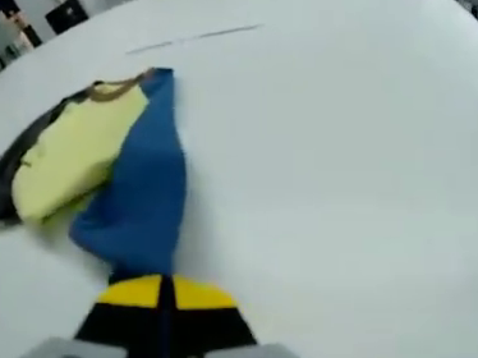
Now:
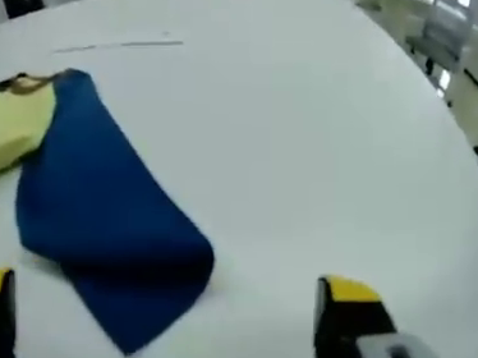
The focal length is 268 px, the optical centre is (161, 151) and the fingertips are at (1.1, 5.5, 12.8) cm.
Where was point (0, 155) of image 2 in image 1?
[102, 163]
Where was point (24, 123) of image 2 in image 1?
[118, 128]
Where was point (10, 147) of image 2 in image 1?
[110, 154]
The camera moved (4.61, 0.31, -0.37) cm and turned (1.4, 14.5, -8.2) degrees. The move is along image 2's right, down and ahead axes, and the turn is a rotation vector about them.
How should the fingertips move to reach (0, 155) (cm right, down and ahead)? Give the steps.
Same point in image 1: (102, 163)
Lens distortion: too large to triangulate
Depth ≈ 24.4 cm
Right of the camera ≈ -16.7 cm
Down from the camera ≈ 0.4 cm
From the fingertips = (right, down, depth) − fingertips = (-16.7, 0.4, 24.4) − (1.1, 5.5, 12.8) = (-17.8, -5.1, 11.6) cm
Is that point where the fingertips would close? no
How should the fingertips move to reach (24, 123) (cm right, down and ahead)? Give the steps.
Same point in image 1: (118, 128)
Lens distortion: too large to triangulate
Depth ≈ 30.0 cm
Right of the camera ≈ -16.8 cm
Down from the camera ≈ -3.4 cm
From the fingertips = (right, down, depth) − fingertips = (-16.8, -3.4, 30.0) − (1.1, 5.5, 12.8) = (-17.9, -8.9, 17.2) cm
Is that point where the fingertips would close? no
